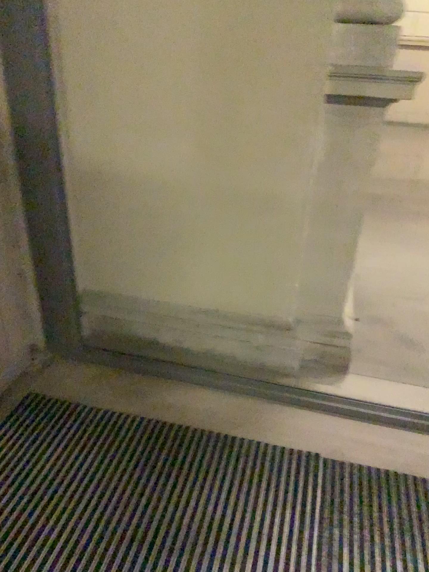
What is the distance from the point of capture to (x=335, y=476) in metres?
1.73

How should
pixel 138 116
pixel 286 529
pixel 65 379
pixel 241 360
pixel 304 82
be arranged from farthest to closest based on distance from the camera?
1. pixel 241 360
2. pixel 65 379
3. pixel 138 116
4. pixel 304 82
5. pixel 286 529

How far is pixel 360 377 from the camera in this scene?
2.25 m

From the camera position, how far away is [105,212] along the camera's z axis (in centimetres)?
219

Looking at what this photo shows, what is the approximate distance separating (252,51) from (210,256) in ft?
2.83

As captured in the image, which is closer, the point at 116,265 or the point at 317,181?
the point at 317,181

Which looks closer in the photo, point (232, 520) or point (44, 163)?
point (232, 520)

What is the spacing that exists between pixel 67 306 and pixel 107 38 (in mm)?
1159

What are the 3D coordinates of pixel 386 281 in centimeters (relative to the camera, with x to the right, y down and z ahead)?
(113, 1, 310)

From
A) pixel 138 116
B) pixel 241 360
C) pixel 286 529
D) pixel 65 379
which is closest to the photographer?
pixel 286 529

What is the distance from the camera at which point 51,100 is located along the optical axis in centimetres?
174

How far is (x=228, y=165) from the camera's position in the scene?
6.36 feet

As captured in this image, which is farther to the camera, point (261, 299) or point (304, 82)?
point (261, 299)

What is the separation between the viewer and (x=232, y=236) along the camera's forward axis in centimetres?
208

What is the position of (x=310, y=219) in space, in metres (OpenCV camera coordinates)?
(0.42, -0.26, 2.05)

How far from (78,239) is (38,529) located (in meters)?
1.26

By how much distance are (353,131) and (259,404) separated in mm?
1183

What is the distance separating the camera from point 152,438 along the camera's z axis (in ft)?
6.11

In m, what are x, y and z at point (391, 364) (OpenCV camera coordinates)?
(0.88, 0.42, 2.35)

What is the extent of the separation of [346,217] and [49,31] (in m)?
1.36

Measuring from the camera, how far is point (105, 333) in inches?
95.1

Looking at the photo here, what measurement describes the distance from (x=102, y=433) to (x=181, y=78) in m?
1.42

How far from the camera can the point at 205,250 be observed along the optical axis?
215cm
